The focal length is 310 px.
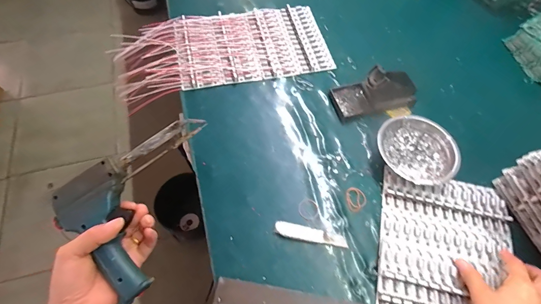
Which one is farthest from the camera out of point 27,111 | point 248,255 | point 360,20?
point 27,111

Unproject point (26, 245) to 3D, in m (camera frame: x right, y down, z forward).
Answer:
(-0.869, 0.334, 1.154)

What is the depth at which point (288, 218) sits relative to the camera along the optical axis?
1.498ft

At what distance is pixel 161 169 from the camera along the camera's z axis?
100.5 centimetres

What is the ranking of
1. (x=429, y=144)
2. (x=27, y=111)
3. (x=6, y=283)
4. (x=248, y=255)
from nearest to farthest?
(x=248, y=255), (x=429, y=144), (x=6, y=283), (x=27, y=111)

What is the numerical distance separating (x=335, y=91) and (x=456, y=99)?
0.242 metres

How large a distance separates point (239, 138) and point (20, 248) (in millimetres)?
1105

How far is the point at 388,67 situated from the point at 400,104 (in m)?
0.106

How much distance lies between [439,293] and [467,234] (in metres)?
0.108

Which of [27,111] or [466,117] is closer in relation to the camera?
[466,117]

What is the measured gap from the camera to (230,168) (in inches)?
19.68

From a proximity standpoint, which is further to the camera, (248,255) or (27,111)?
(27,111)

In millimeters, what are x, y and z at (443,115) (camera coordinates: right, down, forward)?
(329, -68, 568)

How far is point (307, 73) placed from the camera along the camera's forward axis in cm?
60.4

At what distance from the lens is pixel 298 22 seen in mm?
664

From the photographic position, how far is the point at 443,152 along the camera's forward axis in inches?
19.48

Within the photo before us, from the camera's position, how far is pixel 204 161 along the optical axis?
0.500m

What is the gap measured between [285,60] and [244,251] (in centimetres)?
37.4

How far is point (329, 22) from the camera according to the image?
67.5cm

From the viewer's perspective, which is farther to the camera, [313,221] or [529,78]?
[529,78]

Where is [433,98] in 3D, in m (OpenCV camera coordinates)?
(0.316, -0.103, 0.579)

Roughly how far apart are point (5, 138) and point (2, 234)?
1.249 ft

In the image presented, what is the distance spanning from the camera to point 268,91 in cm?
57.9
